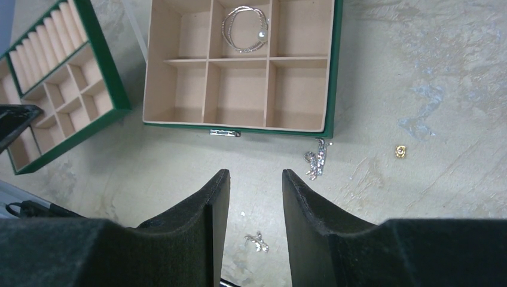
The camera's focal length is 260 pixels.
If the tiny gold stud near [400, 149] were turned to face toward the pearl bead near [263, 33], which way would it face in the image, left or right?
left
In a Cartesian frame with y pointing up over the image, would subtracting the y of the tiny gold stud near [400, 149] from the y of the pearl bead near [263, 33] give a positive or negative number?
positive
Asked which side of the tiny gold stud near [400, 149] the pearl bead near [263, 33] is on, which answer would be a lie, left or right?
right
